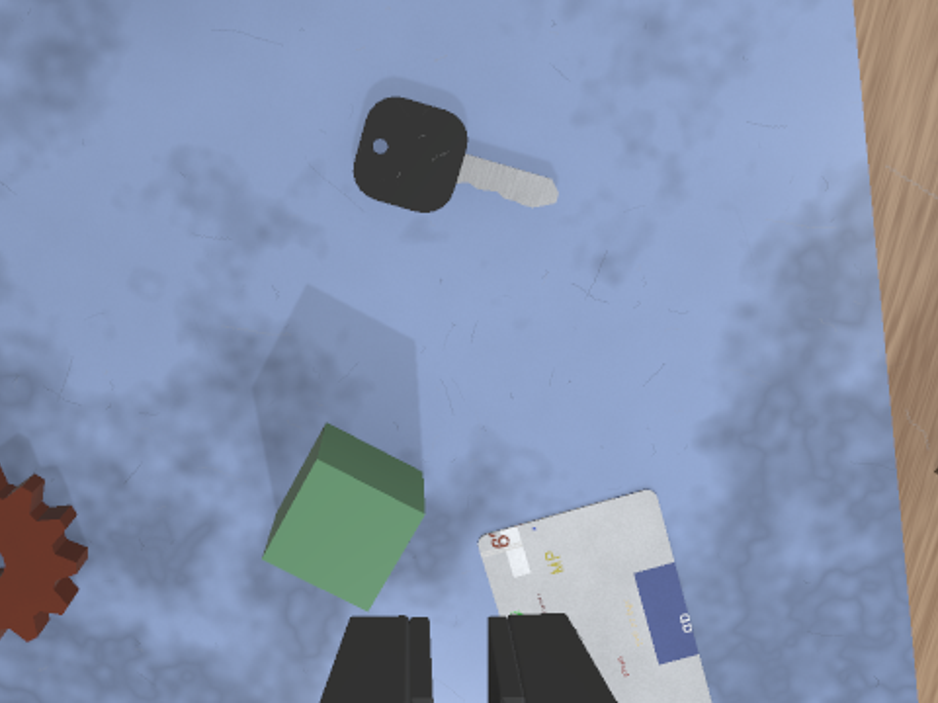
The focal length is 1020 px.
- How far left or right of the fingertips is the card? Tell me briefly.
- 5.4 centimetres to the right to line up with the card.
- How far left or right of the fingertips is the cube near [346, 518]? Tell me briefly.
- 2.1 centimetres to the left to line up with the cube near [346, 518].
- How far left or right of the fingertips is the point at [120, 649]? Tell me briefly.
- 9.2 centimetres to the left to line up with the point at [120, 649].
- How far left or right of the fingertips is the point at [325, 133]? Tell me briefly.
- 2.7 centimetres to the left to line up with the point at [325, 133].
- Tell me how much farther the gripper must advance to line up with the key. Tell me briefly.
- Something like 17.6 centimetres.
